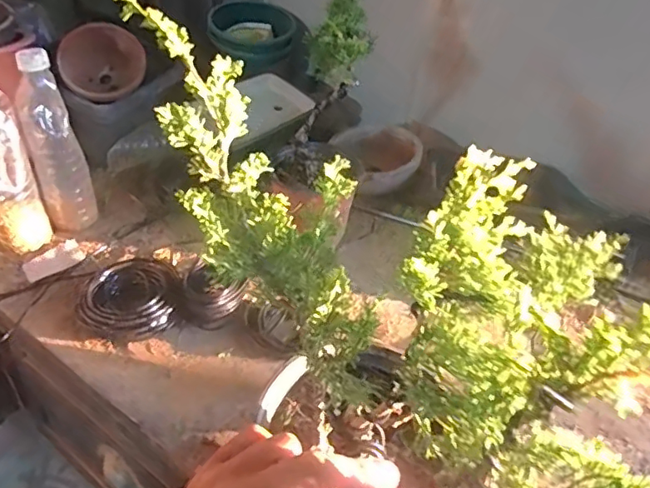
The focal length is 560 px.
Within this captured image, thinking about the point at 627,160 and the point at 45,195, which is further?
the point at 627,160

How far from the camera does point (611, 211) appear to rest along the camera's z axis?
2.514 ft

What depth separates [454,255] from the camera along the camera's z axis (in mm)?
243

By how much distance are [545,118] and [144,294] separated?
568 mm

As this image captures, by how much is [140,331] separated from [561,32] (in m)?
0.64

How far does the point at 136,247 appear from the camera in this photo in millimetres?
653

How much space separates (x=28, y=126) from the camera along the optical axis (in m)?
0.60

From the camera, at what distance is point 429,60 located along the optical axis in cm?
79.5

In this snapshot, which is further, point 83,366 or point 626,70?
point 626,70

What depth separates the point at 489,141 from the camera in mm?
798

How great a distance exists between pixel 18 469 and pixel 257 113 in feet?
2.01

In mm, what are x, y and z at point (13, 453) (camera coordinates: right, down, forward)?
(-435, 293, 762)

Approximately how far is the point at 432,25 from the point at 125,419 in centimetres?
62.9

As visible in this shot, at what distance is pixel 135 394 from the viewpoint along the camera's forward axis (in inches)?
19.50

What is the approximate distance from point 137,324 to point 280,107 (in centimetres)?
45.4

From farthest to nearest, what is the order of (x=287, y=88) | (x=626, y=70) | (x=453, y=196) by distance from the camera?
(x=287, y=88) → (x=626, y=70) → (x=453, y=196)

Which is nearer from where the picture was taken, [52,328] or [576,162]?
[52,328]

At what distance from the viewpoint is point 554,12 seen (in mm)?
740

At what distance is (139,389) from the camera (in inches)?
19.68

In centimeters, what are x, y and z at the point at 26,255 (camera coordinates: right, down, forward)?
(-34.1, 1.3, 62.2)

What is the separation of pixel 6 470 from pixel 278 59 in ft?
2.37

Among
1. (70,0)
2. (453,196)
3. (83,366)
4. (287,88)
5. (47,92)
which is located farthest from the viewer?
(70,0)

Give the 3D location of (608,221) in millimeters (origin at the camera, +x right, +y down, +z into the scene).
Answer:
(370, -29, 761)
